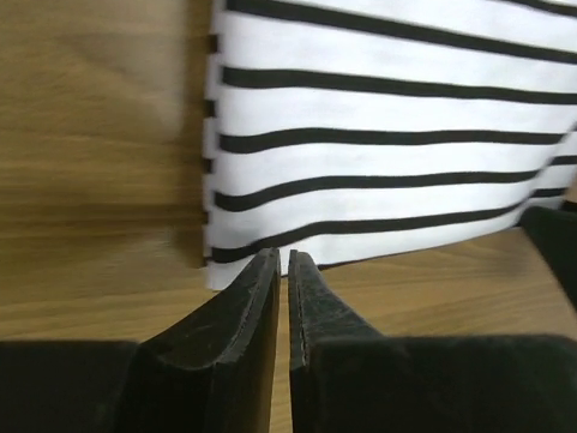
How far off is pixel 83,307 from whoever took this picture? Round it.
Answer: 0.15 m
If I'm looking through this camera, how far away is pixel 182,100? Round it.
Answer: 0.14 m
Tell me the distance from the camera to pixel 24,83. Round it.
Answer: 0.12 m
Estimate how far from the lens pixel 272,74 is. Round it.
Answer: 0.14 m
the depth at pixel 74,263? Round it.
Answer: 0.15 m
Distance between pixel 74,263 and pixel 212,133 please
Round it.
Answer: 0.06 m
